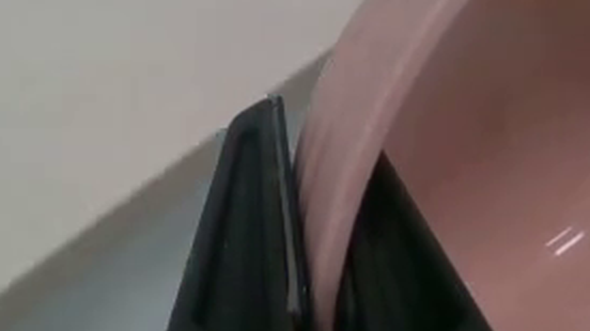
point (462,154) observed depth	146 mm.
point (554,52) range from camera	145 mm.
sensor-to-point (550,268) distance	165 mm.
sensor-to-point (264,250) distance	83 mm.
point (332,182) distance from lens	86 mm.
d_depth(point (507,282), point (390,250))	74 mm.
